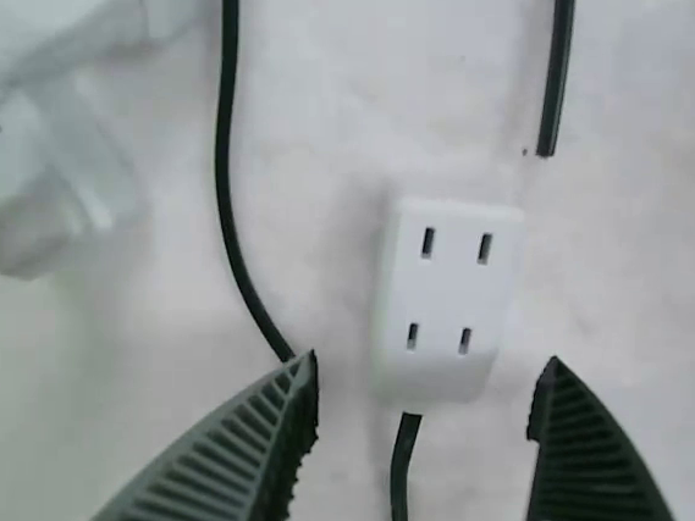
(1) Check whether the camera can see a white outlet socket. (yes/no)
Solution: Yes
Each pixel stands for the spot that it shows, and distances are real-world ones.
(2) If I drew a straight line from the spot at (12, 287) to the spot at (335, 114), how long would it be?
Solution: It's about 103 mm.
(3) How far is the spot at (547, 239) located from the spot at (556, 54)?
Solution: Straight line: 45 mm.
